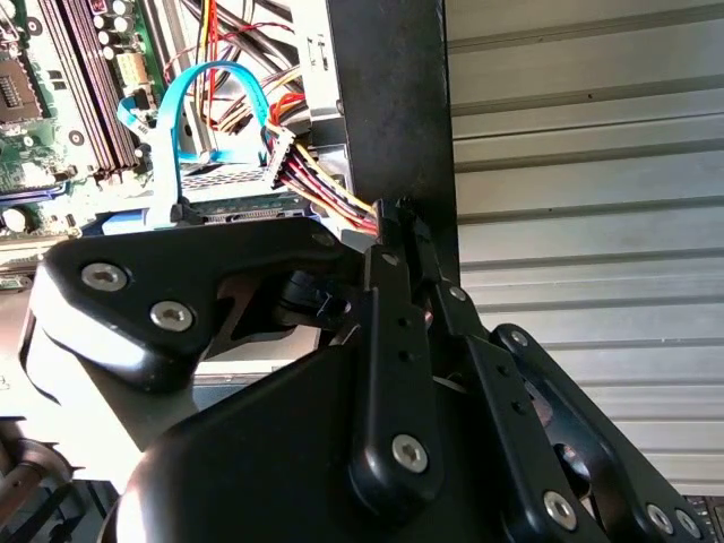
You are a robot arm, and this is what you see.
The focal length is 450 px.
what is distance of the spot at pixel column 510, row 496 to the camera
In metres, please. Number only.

0.070

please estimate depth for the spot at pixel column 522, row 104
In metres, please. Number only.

0.299

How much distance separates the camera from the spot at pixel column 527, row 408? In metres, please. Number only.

0.087

